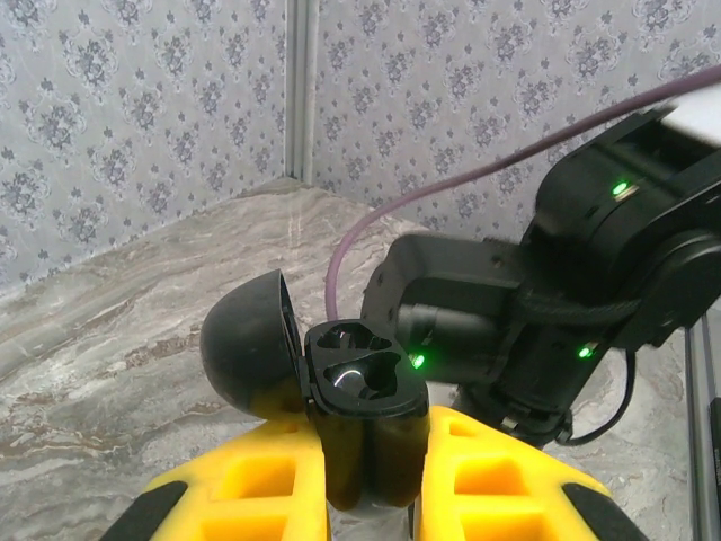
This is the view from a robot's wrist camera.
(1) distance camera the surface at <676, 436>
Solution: ~44.3 centimetres
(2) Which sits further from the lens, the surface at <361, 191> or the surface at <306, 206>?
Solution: the surface at <361, 191>
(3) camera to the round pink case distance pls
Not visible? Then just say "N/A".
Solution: N/A
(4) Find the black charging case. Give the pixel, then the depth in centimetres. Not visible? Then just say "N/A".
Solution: <363, 383>, 8.3 centimetres
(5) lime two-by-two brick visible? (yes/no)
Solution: no
